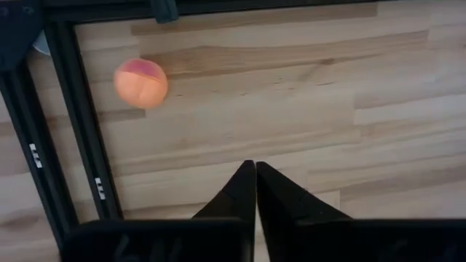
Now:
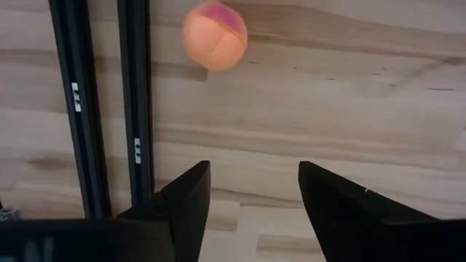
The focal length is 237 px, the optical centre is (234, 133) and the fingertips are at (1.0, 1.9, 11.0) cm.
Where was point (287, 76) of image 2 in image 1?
[210, 100]
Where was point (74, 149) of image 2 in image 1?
[42, 201]
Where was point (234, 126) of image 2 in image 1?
[179, 148]
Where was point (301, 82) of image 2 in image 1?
[222, 101]
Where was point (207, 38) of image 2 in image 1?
[133, 87]
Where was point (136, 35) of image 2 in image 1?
[78, 94]
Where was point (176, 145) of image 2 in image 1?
[135, 175]
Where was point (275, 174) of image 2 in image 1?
[225, 179]
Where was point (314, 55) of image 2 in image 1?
[225, 79]
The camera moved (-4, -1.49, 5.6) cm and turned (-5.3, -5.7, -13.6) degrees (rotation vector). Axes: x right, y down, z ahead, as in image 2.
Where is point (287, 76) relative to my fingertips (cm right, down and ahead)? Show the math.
Same point in image 1: (210, 100)
Lens distortion: small
Corrected for the turn = (210, 100) rotated by (5.3, 5.7, 13.6) degrees = (244, 76)
Disparity in x = 244 - 287 = -43 px
Pixels from centre = 244 - 234 = 10 px
Depth = (focal length × move right - pixels from centre × move ahead) / disparity = (237 × (-4) - 10 × 5.6) / (-43) = (-948 - 56) / (-43) = -1004 / (-43) = 23.3 cm
Right of the camera = (x - centre x) × depth / focal length = (287 - 234) × 23.3 / 237 = 5.2 cm
Down from the camera = (y - centre y) × depth / focal length = (76 - 133) × 23.3 / 237 = -5.6 cm
From the fingertips = (right, down, depth) - fingertips = (5.2, -5.6, 23.3) - (1.0, 1.9, 11.0) = (4.2, -7.5, 12.3) cm
Would the fingertips close on that exact spot? no
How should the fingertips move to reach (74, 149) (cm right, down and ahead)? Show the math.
Same point in image 1: (42, 201)
Lens distortion: small
Corrected for the turn = (42, 201) rotated by (5.3, 5.7, 13.6) degrees = (73, 134)
Disparity in y = 134 - 149 = -15 px
Pixels from centre = 134 - 133 = 1 px
Depth = (focal length × move down - pixels from centre × move ahead) / disparity = (237 × (-1.49) - 1 × 5.6) / (-15) = (-353.13 - 5.6) / (-15) = -358.73 / (-15) = 23.9 cm
Right of the camera ≈ -16.4 cm
Down from the camera ≈ 1.7 cm
From the fingertips = (right, down, depth) - fingertips = (-16.4, 1.7, 23.9) - (1.0, 1.9, 11.0) = (-17.4, -0.2, 12.9) cm
Would the fingertips close on that exact spot? no
